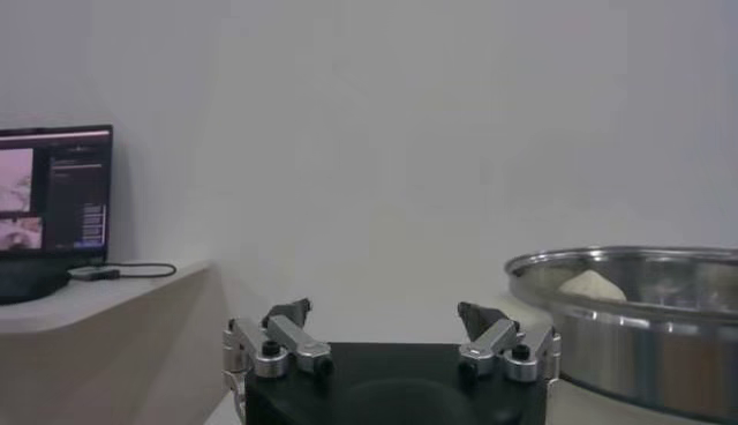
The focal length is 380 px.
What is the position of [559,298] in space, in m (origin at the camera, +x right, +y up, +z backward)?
(0.153, -0.068, -0.305)

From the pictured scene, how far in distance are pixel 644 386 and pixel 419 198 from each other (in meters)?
0.451

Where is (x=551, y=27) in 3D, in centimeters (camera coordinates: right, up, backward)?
(30.9, 31.8, -64.2)

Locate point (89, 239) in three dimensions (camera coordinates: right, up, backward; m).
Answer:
(-0.509, -0.046, -0.679)

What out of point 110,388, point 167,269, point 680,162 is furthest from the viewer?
point 110,388

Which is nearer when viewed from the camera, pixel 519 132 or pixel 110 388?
pixel 519 132

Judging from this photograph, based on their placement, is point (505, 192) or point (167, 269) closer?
point (167, 269)

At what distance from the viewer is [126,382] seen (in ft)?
2.463

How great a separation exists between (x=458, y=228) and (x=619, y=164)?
0.296 meters

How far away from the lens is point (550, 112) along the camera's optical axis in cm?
64.9

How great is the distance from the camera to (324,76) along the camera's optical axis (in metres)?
0.678

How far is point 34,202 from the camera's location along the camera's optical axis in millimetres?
698

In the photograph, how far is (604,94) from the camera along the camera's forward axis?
642 millimetres

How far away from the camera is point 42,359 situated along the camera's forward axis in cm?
75.9

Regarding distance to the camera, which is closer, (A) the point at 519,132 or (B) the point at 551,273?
(B) the point at 551,273

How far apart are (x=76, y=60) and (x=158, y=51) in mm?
168

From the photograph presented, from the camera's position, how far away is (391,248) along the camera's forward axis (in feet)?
2.250

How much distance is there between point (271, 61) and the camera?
26.99 inches

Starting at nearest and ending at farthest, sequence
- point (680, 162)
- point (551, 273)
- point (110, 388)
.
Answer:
point (551, 273), point (680, 162), point (110, 388)

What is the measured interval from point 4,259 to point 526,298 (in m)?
0.877

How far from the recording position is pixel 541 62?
0.646 metres

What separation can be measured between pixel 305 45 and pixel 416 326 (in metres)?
0.546

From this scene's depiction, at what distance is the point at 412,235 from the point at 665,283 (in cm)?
36.6
